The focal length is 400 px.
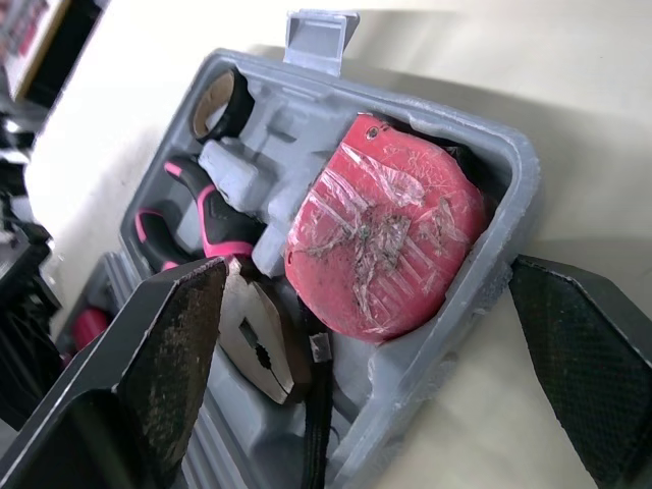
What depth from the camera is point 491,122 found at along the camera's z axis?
0.091 metres

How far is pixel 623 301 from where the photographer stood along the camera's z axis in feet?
0.221

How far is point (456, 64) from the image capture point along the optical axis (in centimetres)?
11.6

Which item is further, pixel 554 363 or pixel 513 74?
pixel 513 74

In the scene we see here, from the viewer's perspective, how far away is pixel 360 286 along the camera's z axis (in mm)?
103

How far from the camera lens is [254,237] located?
15.3cm

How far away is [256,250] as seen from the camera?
14.6 cm

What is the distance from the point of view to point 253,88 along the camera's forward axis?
18.4 cm

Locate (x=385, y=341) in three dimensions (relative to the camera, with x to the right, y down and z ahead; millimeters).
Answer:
(14, 23, 97)

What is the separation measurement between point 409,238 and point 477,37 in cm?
6.5

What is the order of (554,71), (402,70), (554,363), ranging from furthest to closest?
1. (402,70)
2. (554,71)
3. (554,363)

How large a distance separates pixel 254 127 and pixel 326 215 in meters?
0.083

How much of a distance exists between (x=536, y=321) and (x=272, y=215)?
0.089m

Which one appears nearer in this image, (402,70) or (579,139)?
(579,139)

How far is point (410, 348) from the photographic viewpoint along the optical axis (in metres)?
0.092

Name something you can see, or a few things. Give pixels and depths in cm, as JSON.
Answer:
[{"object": "latch", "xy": [321, 36], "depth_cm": 14.4}]

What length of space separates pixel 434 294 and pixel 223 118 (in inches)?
5.41

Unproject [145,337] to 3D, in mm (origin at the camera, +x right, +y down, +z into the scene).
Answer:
(-28, 14, 61)
